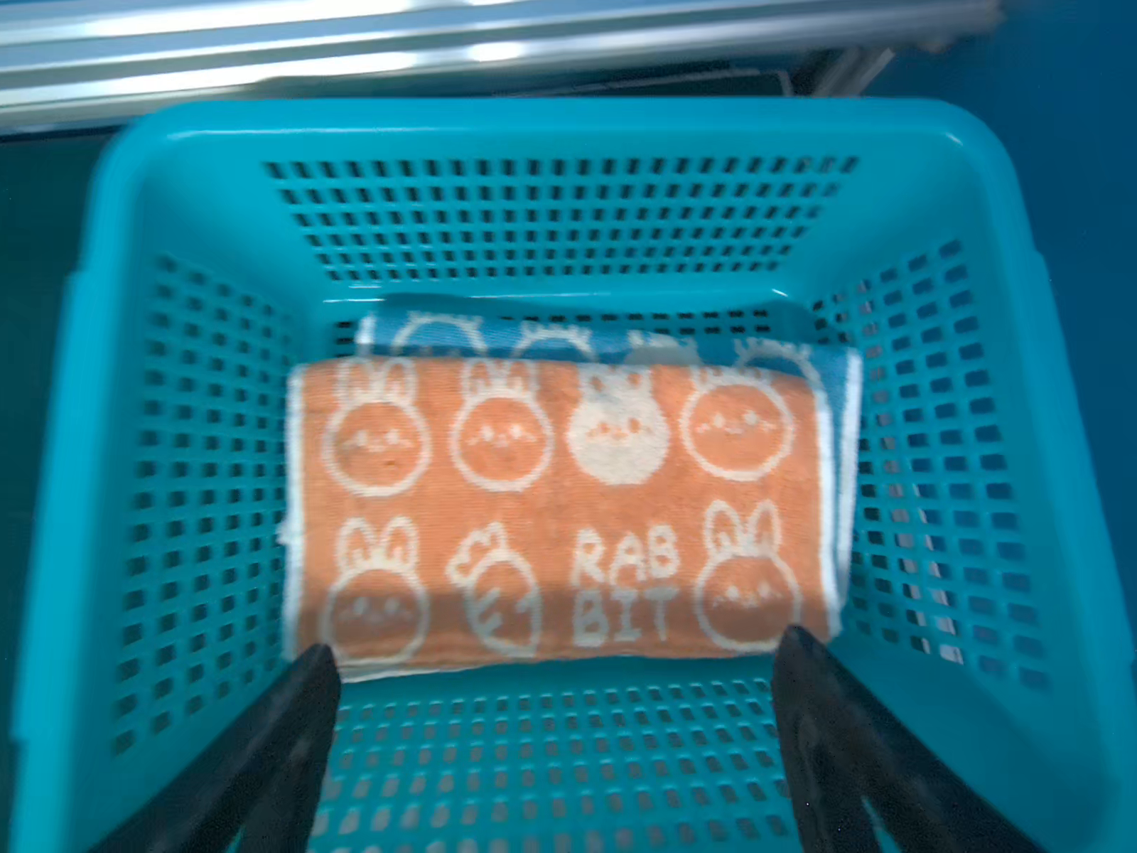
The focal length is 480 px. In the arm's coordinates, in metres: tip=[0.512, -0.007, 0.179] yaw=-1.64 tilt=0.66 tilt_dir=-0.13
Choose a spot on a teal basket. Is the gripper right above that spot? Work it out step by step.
Teal basket: at (69, 443)
Going straight down, the gripper lands at: (515, 574)
Offset right in the image ≈ -0.147 m
Offset up in the image ≈ 0.050 m
Image right, in the arm's axes = (cos(yaw), sin(yaw)) = (cos(-1.64), sin(-1.64)) = (-0.069, -0.998)
Image up, in the arm's axes = (-sin(yaw), cos(yaw)) = (0.998, -0.069)
Move = offset right × image right + offset up × image up = -0.147 × (-0.069, -0.998) + 0.050 × (0.998, -0.069) = (0.060, 0.143) m
Target = tip + move = (0.512, -0.007) + (0.060, 0.143) = (0.572, 0.136) m
Length of the move = √(0.060² + 0.143²) = 0.155 m
Lined up (within 0.02 m)? 0.155 ≥ 0.02, so no
